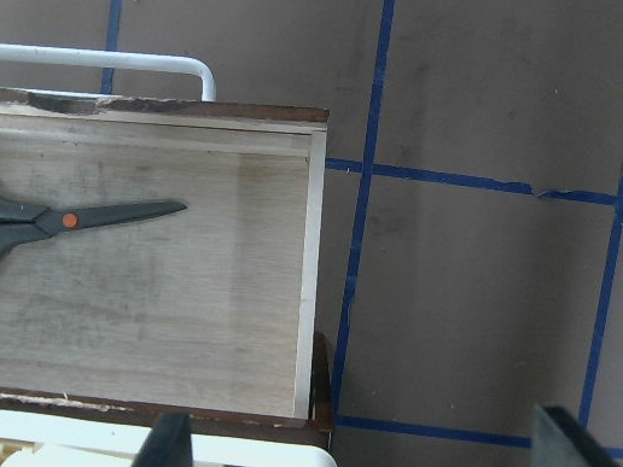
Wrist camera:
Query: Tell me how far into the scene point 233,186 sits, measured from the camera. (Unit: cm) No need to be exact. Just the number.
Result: 40
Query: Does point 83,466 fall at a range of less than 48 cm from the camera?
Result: Yes.
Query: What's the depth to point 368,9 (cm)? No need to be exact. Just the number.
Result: 49
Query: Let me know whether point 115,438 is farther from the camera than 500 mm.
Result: No.
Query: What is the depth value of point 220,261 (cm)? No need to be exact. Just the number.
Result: 40
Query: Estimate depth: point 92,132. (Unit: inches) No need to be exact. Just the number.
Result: 14
